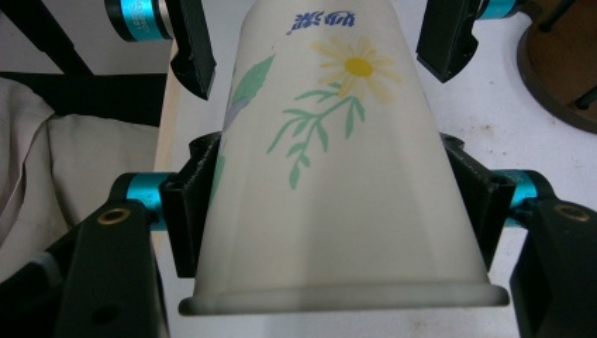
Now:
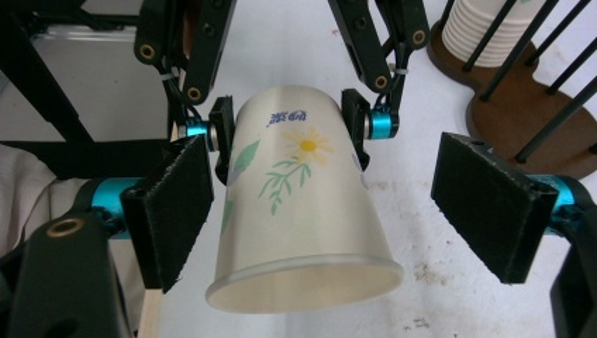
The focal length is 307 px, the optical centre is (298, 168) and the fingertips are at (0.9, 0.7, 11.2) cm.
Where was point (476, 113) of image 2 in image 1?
[532, 46]
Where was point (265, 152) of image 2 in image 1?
[283, 75]
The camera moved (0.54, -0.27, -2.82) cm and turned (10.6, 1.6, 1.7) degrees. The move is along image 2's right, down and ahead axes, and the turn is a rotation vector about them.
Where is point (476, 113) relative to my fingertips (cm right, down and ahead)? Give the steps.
In image 1: (532, 46)
Lens distortion: small
Corrected for the turn = (532, 46) rotated by (-10.6, -1.6, -1.7) degrees = (504, 103)
Disparity in x = 504 - 476 = 28 px
Pixels from centre = 504 - 298 = 206 px
Depth = (focal length * move right - pixels from centre * move ahead) / disparity = (307 * 0.54 - 206 * (-2.82)) / 28 = (165.78 - (-580.92)) / 28 = 746.7 / 28 = 26.7 cm
Right of the camera ≈ 15.7 cm
Down from the camera ≈ -4.8 cm
From the fingertips = (right, down, depth) - fingertips = (15.7, -4.8, 26.7) - (0.9, 0.7, 11.2) = (14.8, -5.5, 15.5) cm
Between the fingers? no
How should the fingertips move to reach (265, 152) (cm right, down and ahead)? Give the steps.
In image 1: (283, 75)
Lens distortion: small, but the point shifts too little to triangulate reliably
Depth ≈ 11.1 cm
Right of the camera = (x - centre x) * depth / focal length = (265 - 298) * 11.1 / 307 = -1.2 cm
Down from the camera = (y - centre y) * depth / focal length = (152 - 168) * 11.1 / 307 = -0.6 cm
From the fingertips = (right, down, depth) - fingertips = (-1.2, -0.6, 11.1) - (0.9, 0.7, 11.2) = (-2.1, -1.3, -0.1) cm
Between the fingers? maybe
